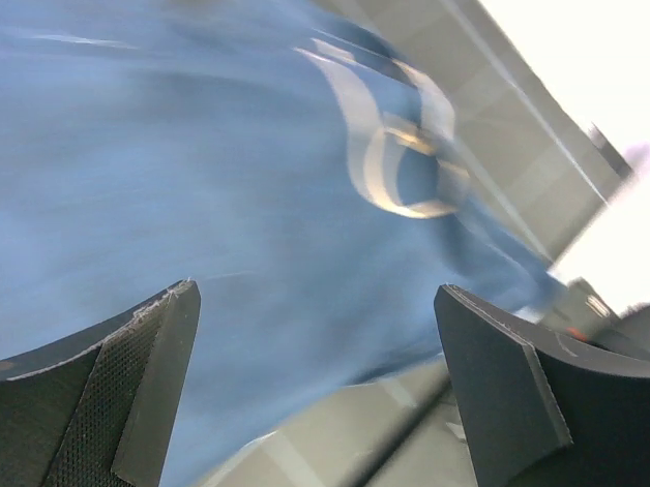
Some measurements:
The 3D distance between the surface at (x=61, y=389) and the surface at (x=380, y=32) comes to 44.5 cm.
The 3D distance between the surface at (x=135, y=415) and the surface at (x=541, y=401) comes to 9.3 cm.
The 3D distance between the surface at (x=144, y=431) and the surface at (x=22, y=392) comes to 4.9 cm.
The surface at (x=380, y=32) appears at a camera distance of 42.6 cm.
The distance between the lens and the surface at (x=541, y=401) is 8.0 cm.
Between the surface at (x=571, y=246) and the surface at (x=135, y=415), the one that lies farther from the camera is the surface at (x=571, y=246).
